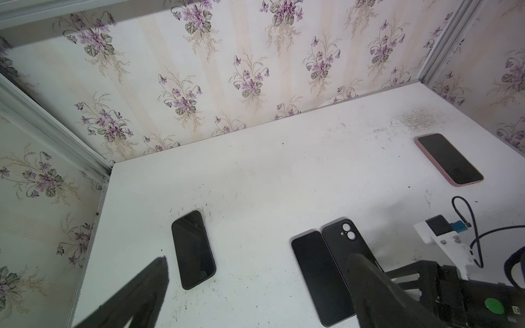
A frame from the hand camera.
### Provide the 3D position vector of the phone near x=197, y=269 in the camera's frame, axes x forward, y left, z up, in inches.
(15.6, 5.2, -8.5)

